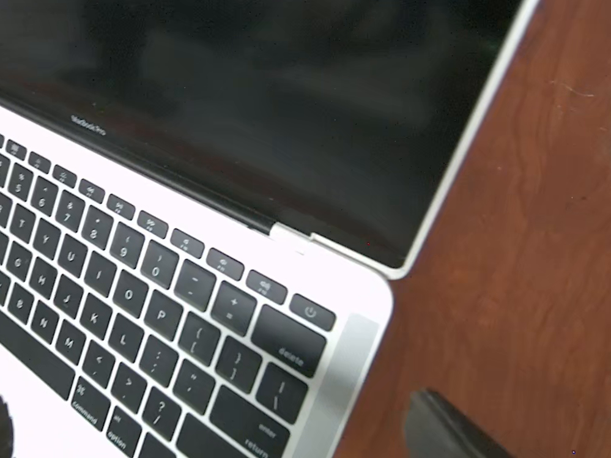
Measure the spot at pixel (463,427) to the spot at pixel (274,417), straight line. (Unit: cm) 9.7 cm
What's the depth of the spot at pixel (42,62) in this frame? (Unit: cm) 17.1 cm
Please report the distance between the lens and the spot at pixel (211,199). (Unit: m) 0.175 m
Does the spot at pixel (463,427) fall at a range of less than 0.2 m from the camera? Yes
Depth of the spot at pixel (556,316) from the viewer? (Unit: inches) 11.1 in
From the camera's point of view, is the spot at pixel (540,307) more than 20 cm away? Yes
